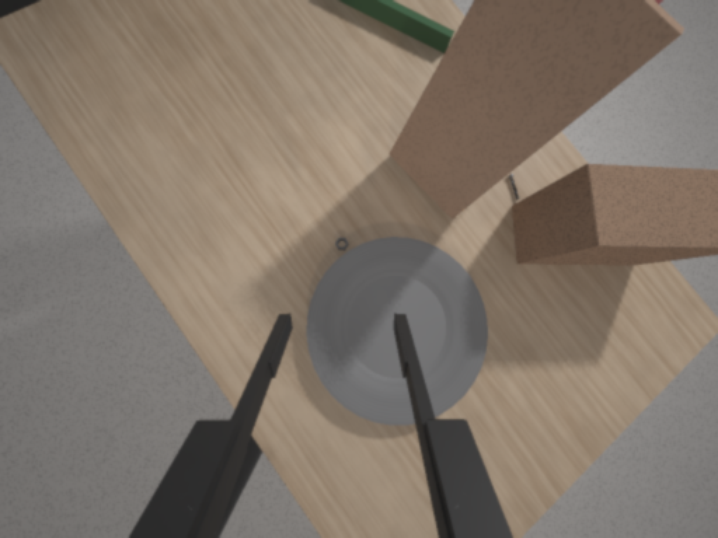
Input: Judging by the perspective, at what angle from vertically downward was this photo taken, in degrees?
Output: 9
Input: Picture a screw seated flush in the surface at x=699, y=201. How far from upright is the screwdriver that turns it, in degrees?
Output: 0
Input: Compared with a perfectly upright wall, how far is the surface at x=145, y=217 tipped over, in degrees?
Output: 90
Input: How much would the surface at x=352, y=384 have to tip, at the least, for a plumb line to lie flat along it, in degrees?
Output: 78
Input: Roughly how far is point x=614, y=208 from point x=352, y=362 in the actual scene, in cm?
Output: 26.5
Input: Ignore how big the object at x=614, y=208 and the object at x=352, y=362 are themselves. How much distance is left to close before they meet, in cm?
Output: 6.4
